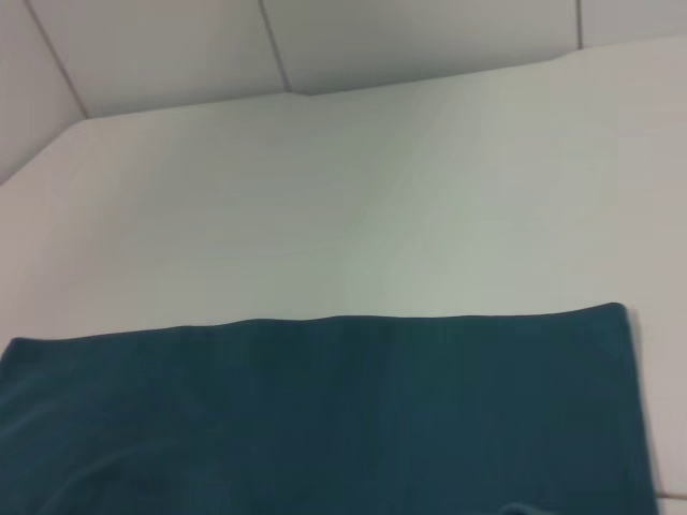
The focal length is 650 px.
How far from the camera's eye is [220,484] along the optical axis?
1.367 ft

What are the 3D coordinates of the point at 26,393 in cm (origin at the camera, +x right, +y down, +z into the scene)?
(-26.7, 11.1, 54.1)

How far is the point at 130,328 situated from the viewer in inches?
22.32

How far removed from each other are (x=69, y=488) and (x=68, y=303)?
22.7 cm

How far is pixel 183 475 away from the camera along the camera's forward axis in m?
0.430

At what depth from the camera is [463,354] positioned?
1.451 feet

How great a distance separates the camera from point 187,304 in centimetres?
57.0

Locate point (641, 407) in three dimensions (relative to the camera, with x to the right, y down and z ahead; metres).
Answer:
(0.167, 0.085, 0.376)

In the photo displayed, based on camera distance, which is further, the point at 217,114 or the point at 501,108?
the point at 217,114

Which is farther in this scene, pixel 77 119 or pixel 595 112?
pixel 77 119

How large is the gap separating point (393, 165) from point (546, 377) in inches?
12.03

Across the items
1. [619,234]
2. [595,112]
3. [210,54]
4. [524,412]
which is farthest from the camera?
[210,54]

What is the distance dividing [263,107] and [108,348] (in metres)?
0.408

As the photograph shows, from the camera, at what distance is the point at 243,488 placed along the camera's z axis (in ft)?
1.344

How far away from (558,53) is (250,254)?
417mm

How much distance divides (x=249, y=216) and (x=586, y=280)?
33.3 centimetres

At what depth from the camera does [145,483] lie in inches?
17.09

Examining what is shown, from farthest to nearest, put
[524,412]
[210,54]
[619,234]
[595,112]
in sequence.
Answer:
[210,54], [595,112], [619,234], [524,412]

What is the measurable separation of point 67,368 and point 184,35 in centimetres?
47.2

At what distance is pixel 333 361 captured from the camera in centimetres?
46.9

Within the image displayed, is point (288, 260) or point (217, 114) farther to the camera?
point (217, 114)

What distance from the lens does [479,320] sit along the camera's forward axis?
1.512 feet

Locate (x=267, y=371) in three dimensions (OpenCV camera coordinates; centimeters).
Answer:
(-6.1, 8.3, 48.0)
